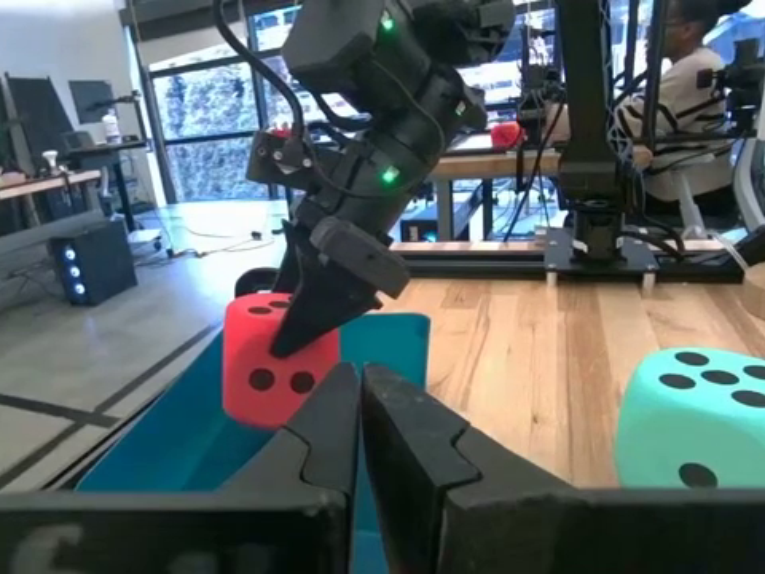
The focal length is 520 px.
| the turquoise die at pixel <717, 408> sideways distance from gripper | Right: 19.6 centimeters |
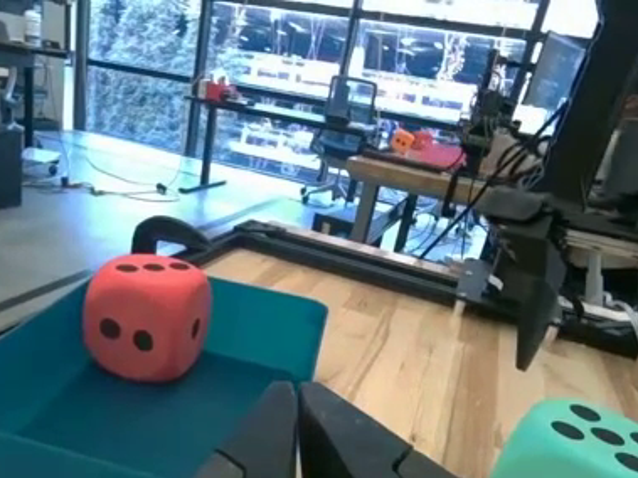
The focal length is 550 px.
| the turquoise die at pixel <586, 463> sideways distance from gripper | Right: 16.2 centimeters |
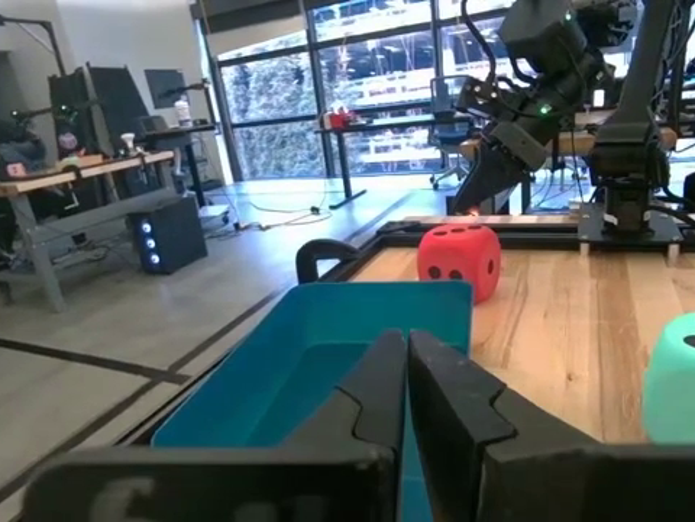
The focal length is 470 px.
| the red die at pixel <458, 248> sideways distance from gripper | Right: 9.3 centimeters |
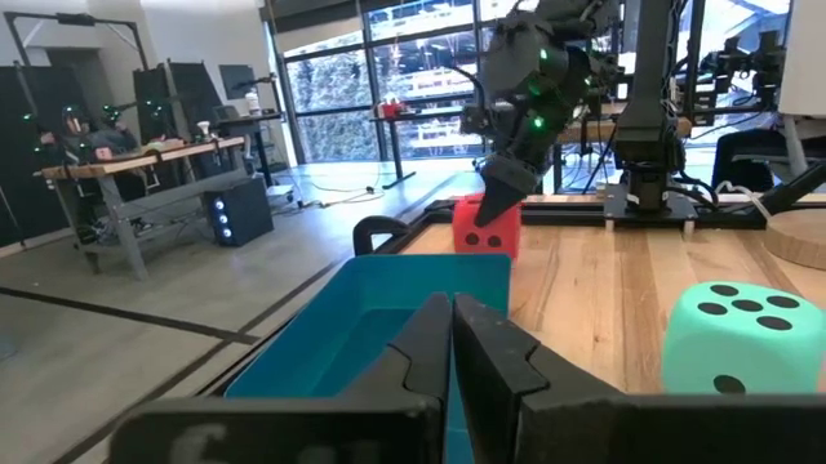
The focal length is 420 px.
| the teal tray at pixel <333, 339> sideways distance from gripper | Left: 9.6 centimeters |
